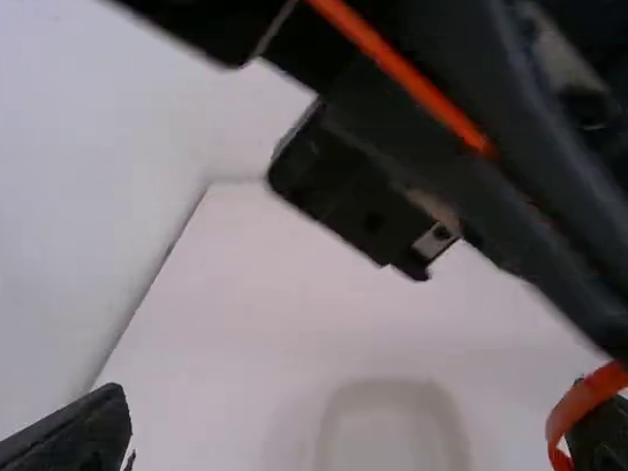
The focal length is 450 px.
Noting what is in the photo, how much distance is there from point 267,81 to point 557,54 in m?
0.803

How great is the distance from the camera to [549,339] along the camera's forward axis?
512mm

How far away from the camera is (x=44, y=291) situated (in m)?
0.505

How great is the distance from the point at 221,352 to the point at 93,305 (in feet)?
0.573

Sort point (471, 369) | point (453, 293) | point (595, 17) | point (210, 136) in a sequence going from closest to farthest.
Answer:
point (595, 17)
point (471, 369)
point (453, 293)
point (210, 136)

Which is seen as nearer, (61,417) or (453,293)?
(61,417)

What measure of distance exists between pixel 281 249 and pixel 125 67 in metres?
0.371

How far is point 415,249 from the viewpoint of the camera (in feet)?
0.486

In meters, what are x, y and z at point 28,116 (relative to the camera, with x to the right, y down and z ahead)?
(-0.311, -0.129, 0.511)

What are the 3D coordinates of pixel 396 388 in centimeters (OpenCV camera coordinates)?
(8.5, 15.6, 45.0)

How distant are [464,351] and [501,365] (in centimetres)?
4.3

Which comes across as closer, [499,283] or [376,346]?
[376,346]

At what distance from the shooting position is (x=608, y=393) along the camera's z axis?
7.6cm

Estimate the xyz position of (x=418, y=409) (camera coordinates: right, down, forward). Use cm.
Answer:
(10.7, 17.7, 44.8)

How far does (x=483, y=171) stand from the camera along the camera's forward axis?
0.212 ft

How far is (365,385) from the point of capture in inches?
17.87

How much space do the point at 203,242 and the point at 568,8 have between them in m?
0.732

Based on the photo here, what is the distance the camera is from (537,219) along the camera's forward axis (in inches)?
2.44

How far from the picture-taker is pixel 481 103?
0.065m

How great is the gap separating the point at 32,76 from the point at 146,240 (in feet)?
0.934

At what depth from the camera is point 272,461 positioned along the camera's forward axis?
1.418ft

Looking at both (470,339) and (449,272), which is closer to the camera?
(470,339)

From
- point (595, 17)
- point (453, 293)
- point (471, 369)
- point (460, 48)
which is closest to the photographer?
point (460, 48)
